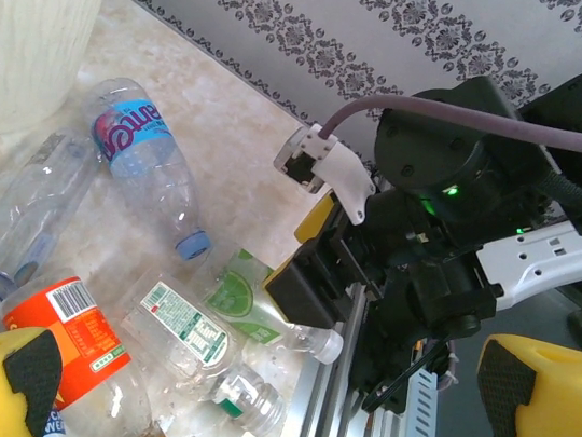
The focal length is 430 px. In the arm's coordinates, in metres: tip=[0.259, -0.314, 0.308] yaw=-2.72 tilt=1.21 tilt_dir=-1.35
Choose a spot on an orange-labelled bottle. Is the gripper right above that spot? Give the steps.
Orange-labelled bottle: at (89, 345)
Going straight down, the gripper lands: below the picture
Offset right in the picture ~ -0.016 m
Offset up in the picture ~ 0.076 m
Picture right, in the arm's axes = (cos(yaw), sin(yaw)) = (cos(-2.72), sin(-2.72)) = (-0.912, -0.409)
Picture up, in the arm's axes = (-sin(yaw), cos(yaw)) = (0.409, -0.912)
Move = offset right * picture right + offset up * picture up = -0.016 * (-0.912, -0.409) + 0.076 * (0.409, -0.912) = (0.046, -0.063) m
Target = tip + move = (0.259, -0.314) + (0.046, -0.063) = (0.305, -0.377) m
Distance to move = sqrt(0.046**2 + (-0.063)**2) = 0.078 m
Lined up (within 0.02 m)? 0.078 >= 0.02, so no
